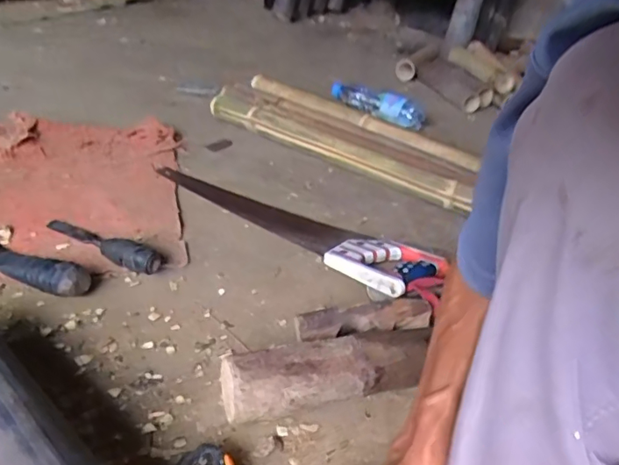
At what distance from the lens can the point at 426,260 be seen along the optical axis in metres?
0.753

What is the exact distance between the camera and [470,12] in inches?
53.07

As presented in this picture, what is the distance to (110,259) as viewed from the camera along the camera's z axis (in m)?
0.722

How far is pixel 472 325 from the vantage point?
37.6cm

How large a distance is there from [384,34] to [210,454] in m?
1.342

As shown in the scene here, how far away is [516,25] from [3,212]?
4.531 feet

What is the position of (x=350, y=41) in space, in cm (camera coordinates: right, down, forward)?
(11.6, -54.2, 153.1)

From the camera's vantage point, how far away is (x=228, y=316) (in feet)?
2.231

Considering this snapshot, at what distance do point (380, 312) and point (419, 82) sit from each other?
862 millimetres

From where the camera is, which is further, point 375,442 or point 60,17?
point 60,17

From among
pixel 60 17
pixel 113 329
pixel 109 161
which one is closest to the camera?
pixel 113 329

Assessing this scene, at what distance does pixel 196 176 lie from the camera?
942 millimetres

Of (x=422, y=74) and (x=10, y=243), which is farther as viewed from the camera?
(x=422, y=74)

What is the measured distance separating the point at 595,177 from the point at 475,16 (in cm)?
131.6

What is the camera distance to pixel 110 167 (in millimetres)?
925

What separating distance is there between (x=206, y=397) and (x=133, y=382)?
0.081 metres

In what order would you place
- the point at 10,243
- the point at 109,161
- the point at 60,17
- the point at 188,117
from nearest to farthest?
the point at 10,243
the point at 109,161
the point at 188,117
the point at 60,17

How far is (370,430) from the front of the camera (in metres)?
0.564

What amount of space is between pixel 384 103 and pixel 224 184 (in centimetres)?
39.6

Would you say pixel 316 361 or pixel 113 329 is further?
pixel 113 329

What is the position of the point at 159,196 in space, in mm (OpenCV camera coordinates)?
(-237, -56, 851)

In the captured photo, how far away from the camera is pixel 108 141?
3.215ft

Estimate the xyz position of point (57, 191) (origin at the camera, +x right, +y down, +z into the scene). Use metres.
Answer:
(-0.396, -0.064, 0.846)
